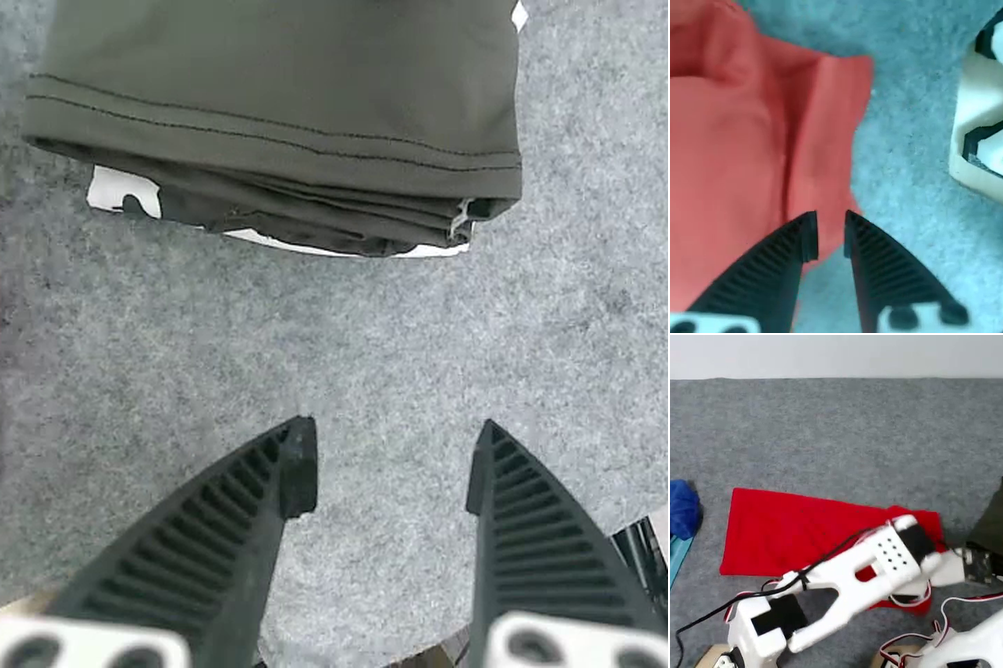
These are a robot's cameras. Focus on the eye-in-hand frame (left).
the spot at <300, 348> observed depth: 249 millimeters
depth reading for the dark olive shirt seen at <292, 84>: 197 millimeters
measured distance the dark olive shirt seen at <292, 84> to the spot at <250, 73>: 14 millimeters
